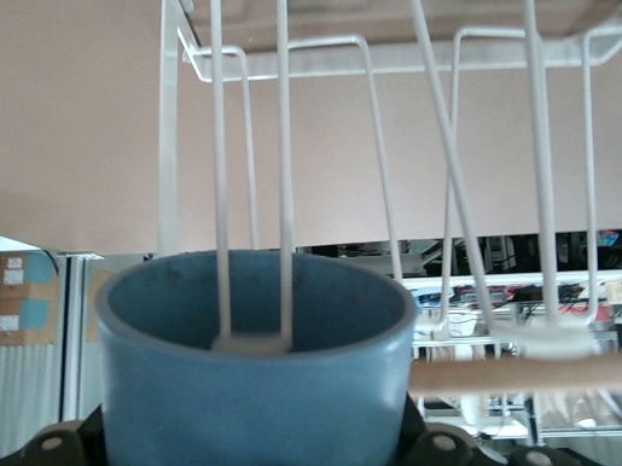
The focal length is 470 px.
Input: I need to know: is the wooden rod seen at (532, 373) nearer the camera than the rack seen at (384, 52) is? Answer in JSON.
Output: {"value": true}
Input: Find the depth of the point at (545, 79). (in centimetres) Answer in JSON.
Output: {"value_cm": 30.6}
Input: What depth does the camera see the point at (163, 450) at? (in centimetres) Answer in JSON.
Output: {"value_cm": 8.8}
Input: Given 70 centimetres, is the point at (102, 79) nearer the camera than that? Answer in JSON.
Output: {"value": true}
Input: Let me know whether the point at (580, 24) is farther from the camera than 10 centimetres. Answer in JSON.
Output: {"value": true}
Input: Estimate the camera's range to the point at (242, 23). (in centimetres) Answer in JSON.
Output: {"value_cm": 23.5}
